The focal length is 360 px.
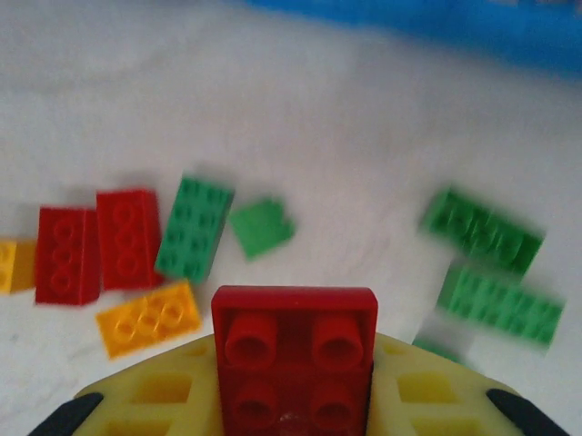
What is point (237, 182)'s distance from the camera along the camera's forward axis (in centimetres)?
24.2

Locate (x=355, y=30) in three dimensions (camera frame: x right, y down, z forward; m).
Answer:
(0.046, -0.127, 0.238)

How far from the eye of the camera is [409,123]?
0.772ft

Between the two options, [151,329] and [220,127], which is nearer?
[151,329]

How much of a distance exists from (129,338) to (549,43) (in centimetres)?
29.2

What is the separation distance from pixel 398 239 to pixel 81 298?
207 mm

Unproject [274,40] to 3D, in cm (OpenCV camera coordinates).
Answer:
(-0.9, -12.2, 24.1)

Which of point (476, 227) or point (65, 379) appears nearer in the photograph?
point (476, 227)

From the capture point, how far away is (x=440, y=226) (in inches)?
8.47

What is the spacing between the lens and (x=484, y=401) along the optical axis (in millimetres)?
61

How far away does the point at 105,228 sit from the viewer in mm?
227

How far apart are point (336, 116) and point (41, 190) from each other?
0.694 feet

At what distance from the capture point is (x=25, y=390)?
0.812 ft

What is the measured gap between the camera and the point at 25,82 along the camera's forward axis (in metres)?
0.252

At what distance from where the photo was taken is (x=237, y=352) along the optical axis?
7.1 centimetres

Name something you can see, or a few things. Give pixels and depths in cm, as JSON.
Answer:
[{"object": "small red brick", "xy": [296, 350], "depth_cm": 7.5}]
